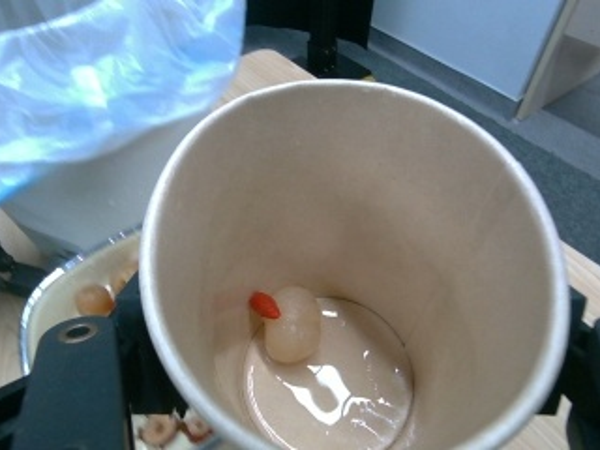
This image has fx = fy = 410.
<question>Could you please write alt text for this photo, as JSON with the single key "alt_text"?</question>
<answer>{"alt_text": "View down into a paper cup held by a black gripper, with a few pieces of food and some clear liquid at the bottom"}</answer>
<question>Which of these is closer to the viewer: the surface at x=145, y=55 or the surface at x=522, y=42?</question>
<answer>the surface at x=145, y=55</answer>
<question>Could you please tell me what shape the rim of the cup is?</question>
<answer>The rim of the cup is round.</answer>
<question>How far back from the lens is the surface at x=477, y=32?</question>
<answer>1465 mm</answer>
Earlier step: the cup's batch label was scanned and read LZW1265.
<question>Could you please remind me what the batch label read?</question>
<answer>LZW1265</answer>
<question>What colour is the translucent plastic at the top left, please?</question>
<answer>Light blue</answer>
